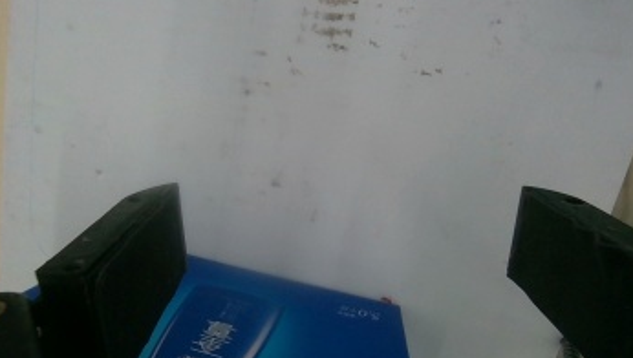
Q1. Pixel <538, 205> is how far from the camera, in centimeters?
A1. 8.5 centimeters.

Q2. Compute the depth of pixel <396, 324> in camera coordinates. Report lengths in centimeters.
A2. 29.5 centimeters.

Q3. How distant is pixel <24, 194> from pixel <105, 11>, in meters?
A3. 0.174 meters.

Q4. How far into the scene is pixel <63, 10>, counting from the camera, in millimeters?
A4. 305 millimeters.

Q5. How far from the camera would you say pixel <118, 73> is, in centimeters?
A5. 31.0 centimeters.

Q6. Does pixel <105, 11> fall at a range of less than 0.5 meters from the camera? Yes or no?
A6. Yes.

